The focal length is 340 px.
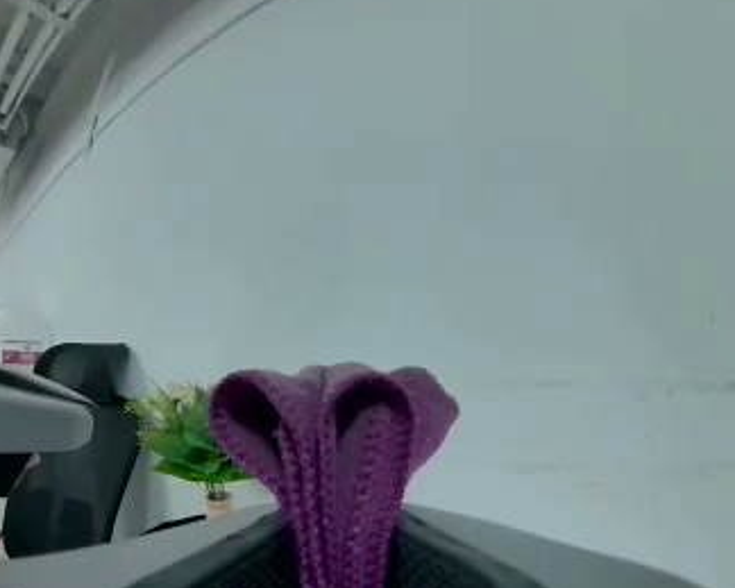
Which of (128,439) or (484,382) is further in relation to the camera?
(128,439)

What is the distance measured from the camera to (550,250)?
0.425 meters

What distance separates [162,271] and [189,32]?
39.36 inches

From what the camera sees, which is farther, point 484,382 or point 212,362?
point 212,362

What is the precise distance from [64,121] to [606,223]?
2.691m

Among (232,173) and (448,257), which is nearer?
(448,257)

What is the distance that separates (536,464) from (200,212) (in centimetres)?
83.5

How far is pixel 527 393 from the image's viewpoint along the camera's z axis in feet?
1.312

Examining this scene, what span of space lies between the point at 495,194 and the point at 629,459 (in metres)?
0.390

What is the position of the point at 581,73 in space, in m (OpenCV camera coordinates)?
(0.334, -0.350, 0.450)

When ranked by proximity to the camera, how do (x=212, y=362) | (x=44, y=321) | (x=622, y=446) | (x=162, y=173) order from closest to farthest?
1. (x=622, y=446)
2. (x=212, y=362)
3. (x=162, y=173)
4. (x=44, y=321)

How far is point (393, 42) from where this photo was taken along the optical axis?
0.625 metres

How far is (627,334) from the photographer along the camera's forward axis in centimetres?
36.1

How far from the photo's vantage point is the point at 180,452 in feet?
1.238

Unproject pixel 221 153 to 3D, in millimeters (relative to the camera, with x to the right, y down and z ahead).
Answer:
(-354, -351, 780)

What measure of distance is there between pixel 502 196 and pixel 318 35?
2.056 feet

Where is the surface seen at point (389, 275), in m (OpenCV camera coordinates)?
(0.033, -0.028, 0.522)

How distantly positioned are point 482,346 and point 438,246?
0.157m

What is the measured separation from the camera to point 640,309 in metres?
0.360

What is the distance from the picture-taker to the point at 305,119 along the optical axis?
2.218 feet

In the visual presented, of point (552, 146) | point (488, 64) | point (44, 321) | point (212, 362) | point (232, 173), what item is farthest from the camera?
point (44, 321)

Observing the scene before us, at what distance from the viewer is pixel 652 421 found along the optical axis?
326 millimetres

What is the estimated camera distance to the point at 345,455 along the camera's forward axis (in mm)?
84
